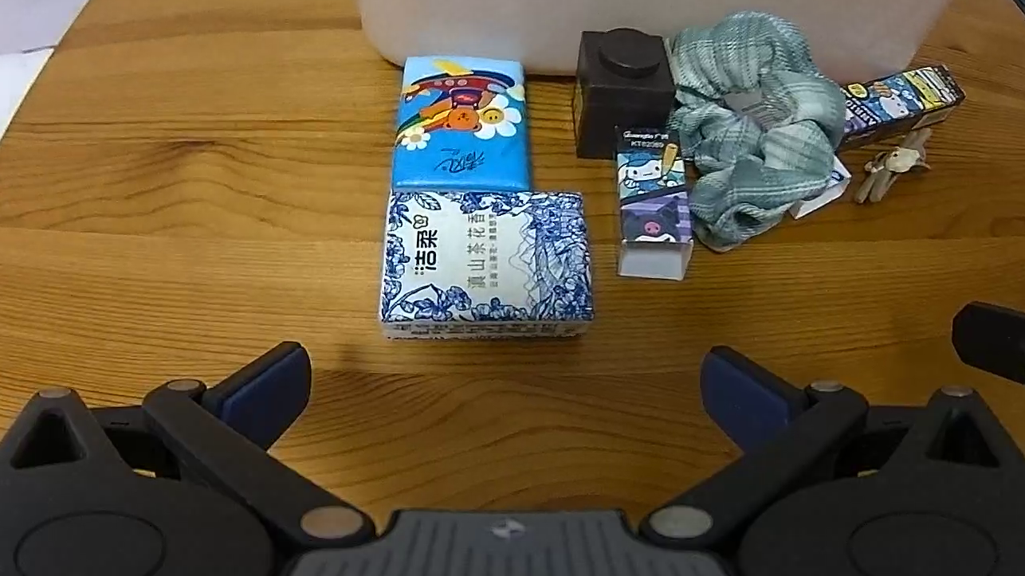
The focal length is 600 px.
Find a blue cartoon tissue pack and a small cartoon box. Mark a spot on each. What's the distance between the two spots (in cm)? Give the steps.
Blue cartoon tissue pack: pixel (461, 126), depth ≈ 20.8 cm
Small cartoon box: pixel (653, 205), depth ≈ 19.0 cm
Offset across the image ≈ 6.9 cm
Depth offset = 20.8 - 19.0 = 1.8 cm
Straight-line distance = √(offset across the image² + depth offset²) = √(6.9² + 1.8²) = 7.1 cm
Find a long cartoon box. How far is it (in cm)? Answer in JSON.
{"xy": [896, 103], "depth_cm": 23.0}
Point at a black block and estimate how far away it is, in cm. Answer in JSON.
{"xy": [622, 91], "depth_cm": 20.2}
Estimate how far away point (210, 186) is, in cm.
21.7
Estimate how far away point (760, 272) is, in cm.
20.3
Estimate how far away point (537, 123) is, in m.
0.240
